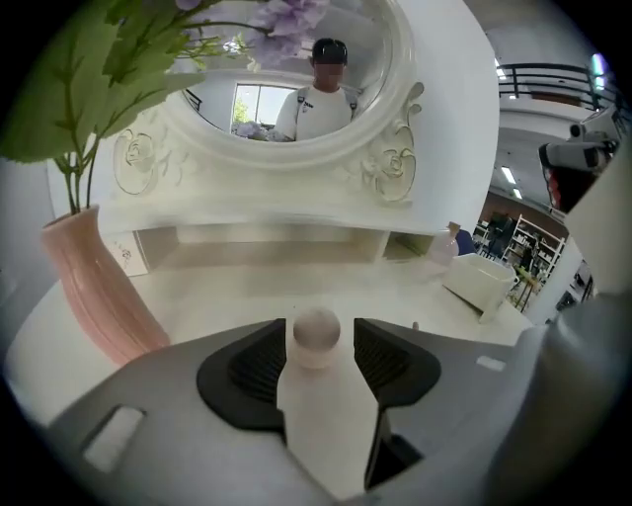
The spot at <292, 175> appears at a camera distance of 9.7 in.
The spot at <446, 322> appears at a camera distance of 6.2 in.
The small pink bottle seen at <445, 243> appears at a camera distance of 11.8 in.
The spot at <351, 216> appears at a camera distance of 7.9 in.
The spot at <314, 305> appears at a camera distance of 6.8 in.
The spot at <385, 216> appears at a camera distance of 10.2 in.
